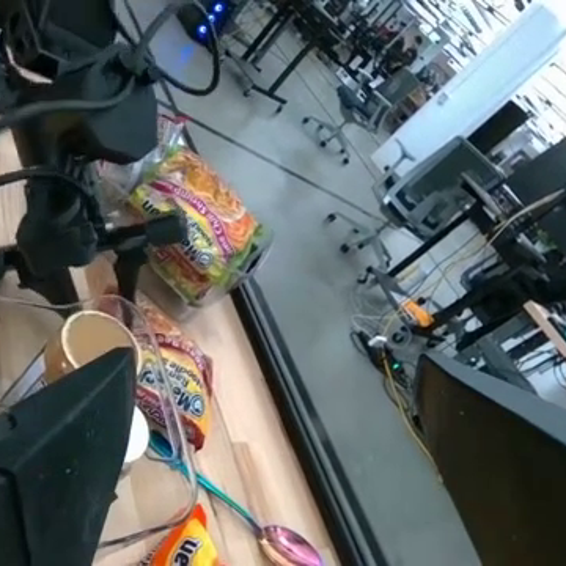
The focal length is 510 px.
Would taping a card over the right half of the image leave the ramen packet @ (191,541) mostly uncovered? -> Yes
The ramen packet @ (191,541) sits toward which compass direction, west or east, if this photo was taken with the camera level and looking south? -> East
